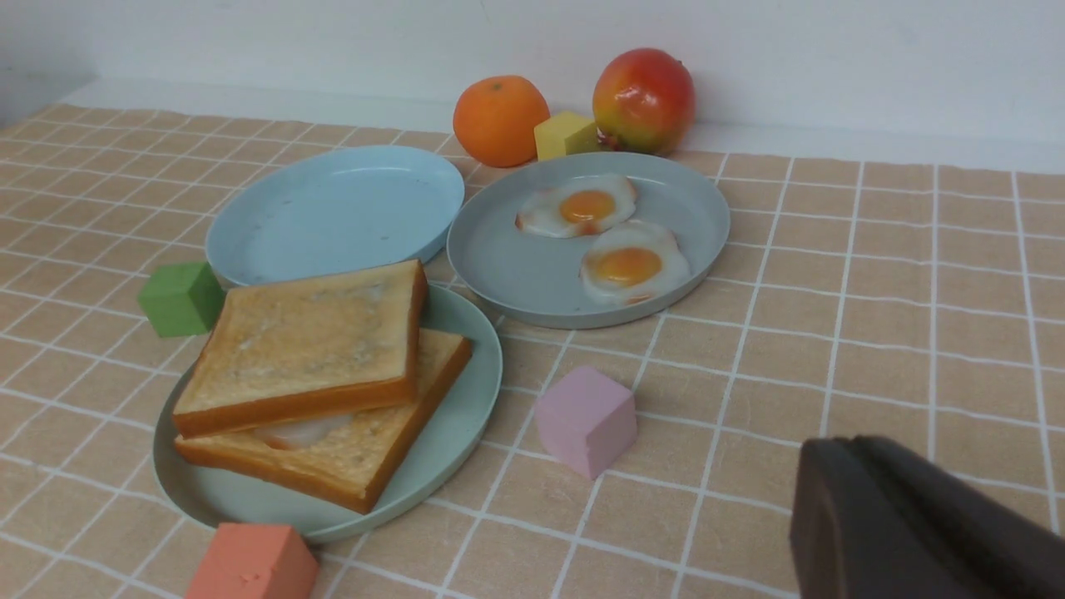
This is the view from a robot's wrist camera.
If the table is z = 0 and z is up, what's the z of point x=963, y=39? About 7.1 cm
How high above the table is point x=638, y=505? About 0.0 cm
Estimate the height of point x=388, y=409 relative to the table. About 1.7 cm
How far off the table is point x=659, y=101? About 5.2 cm
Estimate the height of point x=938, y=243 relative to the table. About 0.0 cm
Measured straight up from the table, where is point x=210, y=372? About 4.8 cm
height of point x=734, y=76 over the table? About 3.8 cm
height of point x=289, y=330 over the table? About 4.7 cm
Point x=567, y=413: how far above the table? About 3.4 cm
